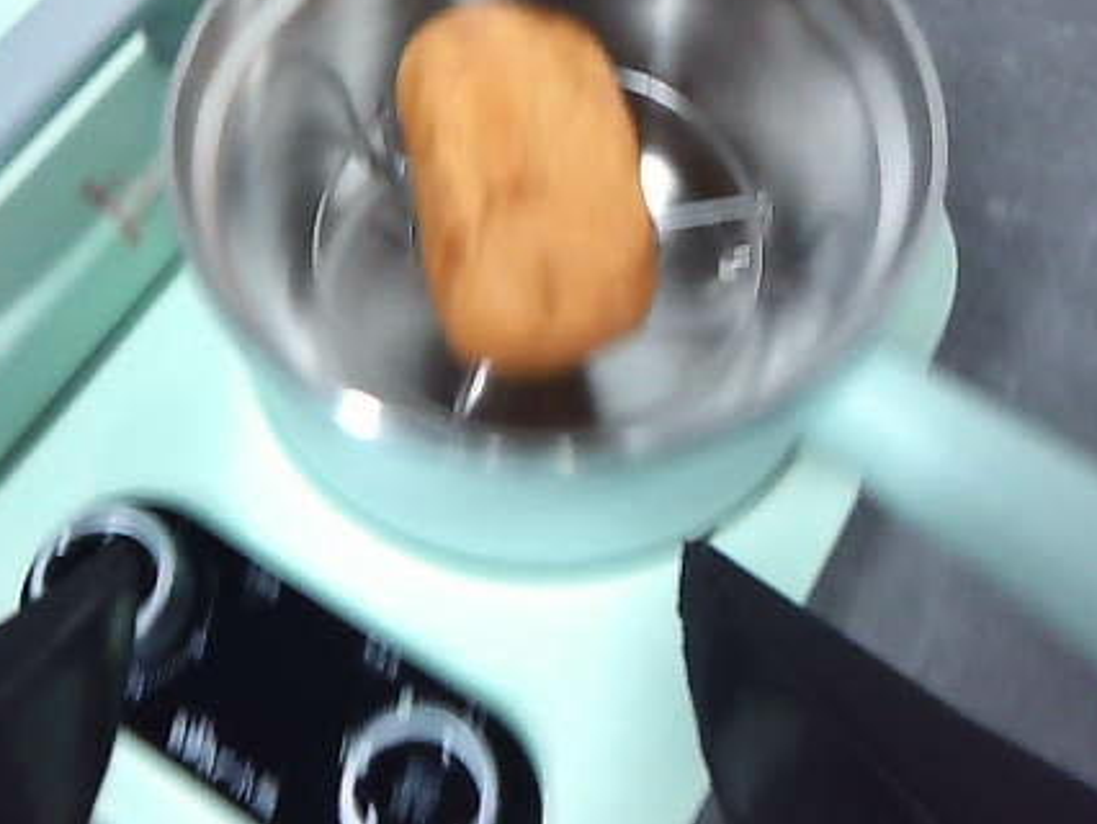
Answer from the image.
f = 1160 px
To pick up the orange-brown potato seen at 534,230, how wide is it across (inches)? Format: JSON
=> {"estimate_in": 1.9}
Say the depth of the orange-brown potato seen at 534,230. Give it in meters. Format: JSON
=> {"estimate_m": 0.231}
